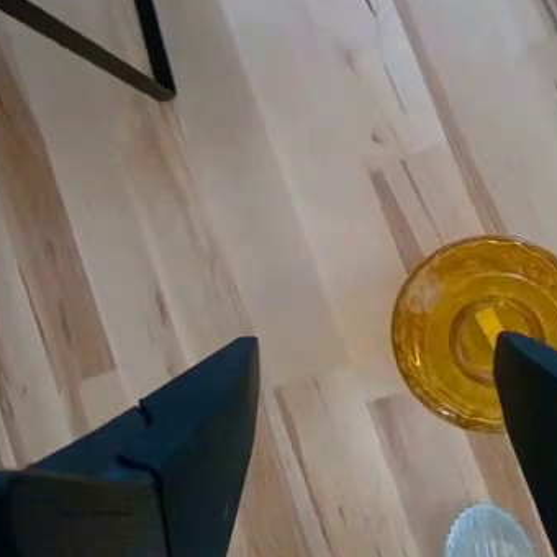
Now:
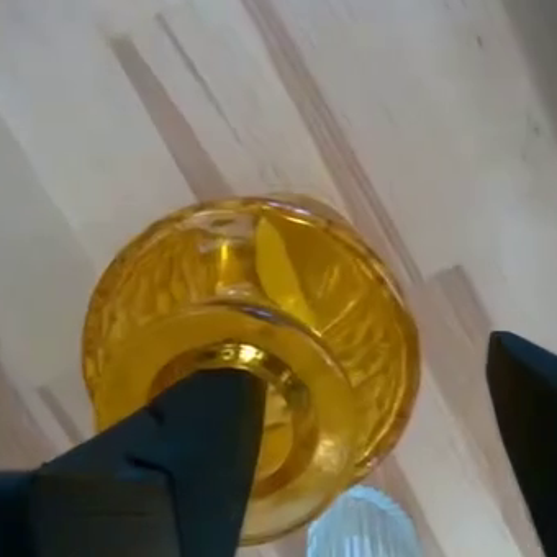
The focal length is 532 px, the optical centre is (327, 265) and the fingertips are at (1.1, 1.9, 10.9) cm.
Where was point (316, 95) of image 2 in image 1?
[494, 214]
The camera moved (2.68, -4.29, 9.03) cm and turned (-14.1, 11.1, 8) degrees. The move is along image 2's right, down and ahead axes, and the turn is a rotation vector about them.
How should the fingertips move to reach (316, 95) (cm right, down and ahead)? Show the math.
Same point in image 1: (494, 214)
Lens distortion: small
Without the rotation = (494, 214) rotated by (14.1, -11.1, -8) degrees = (374, 64)
Shift in x = 374 − 316 = 58 px
Pixels from centre = 374 − 327 = 47 px
Depth = (focal length × move right − pixels from centre × move ahead) / shift = (532 × 2.68 − 47 × 9.03) / 58 = (1425.76 − 424.41) / 58 = 1001.35 / 58 = 17.3 cm
Right of the camera = (x − centre x) × depth / focal length = (316 − 327) × 17.3 / 532 = -0.4 cm
Down from the camera = (y − centre y) × depth / focal length = (95 − 265) × 17.3 / 532 = -5.5 cm
Offset = (right, down, depth) − fingertips = (-0.4, -5.5, 17.3) − (1.1, 1.9, 10.9) = (-1.5, -7.4, 6.4) cm
Between the fingers? no
